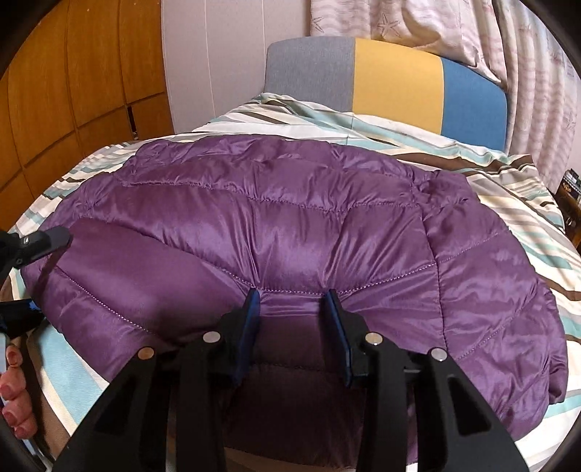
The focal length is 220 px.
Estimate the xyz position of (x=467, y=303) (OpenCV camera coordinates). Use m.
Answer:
(0.116, 0.038, 0.109)

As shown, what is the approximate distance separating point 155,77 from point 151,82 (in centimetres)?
5.3

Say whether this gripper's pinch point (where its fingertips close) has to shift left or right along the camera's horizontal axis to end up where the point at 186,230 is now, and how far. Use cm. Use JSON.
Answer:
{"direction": "left", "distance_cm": 6.5}

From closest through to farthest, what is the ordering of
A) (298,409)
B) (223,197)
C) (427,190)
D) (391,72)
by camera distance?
(298,409) → (223,197) → (427,190) → (391,72)

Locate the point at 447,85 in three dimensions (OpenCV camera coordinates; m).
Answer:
(0.650, -0.653, 0.567)

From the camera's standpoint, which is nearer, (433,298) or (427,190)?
(433,298)

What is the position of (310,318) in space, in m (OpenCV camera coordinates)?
(0.011, 0.038, 0.112)

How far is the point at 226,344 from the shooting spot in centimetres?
7.3

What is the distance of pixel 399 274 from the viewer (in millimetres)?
121

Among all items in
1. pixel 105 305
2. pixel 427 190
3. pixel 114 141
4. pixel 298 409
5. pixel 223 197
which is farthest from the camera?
pixel 114 141

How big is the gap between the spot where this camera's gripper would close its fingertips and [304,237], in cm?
4.2

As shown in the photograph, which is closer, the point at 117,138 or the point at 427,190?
the point at 427,190

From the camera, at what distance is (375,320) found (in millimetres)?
109

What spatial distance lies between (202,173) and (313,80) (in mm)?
848

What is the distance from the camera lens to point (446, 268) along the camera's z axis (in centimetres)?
12.2

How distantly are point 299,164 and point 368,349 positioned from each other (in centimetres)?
14.8

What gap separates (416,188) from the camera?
0.597ft

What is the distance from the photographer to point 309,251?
0.13 metres

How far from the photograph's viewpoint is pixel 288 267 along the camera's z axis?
126 mm

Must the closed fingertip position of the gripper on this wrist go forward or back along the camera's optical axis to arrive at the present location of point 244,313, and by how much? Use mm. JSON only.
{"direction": "back", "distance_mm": 37}

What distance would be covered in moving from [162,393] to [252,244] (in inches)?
3.75

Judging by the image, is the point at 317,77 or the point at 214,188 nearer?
the point at 214,188

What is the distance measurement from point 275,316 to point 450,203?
0.18m

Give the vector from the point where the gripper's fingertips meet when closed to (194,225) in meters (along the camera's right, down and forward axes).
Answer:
(-0.061, -0.049, 0.004)

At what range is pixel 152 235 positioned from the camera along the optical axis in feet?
0.43

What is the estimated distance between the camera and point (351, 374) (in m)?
0.06

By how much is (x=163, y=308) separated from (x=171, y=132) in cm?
187.3
